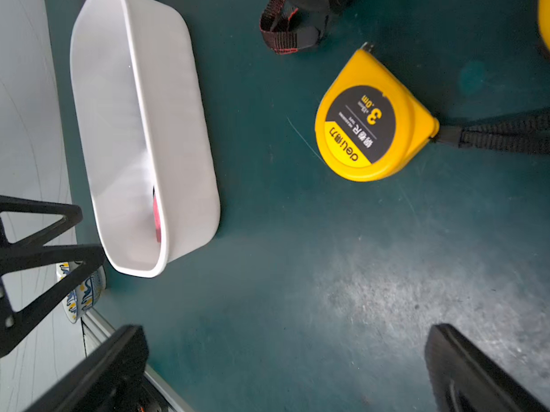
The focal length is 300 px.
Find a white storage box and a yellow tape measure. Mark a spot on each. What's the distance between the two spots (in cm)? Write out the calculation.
White storage box: at (146, 134), depth: about 22.8 cm
Yellow tape measure: at (375, 125), depth: about 15.4 cm
Gap across the image: about 15.0 cm
Depth gap = 22.8 - 15.4 = 7.4 cm
Total distance = sqrt(gap across the image^2 + depth gap^2) = sqrt(15.0^2 + 7.4^2) = 16.7 cm
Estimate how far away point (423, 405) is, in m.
0.177
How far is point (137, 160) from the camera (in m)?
0.365
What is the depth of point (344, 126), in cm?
16.4
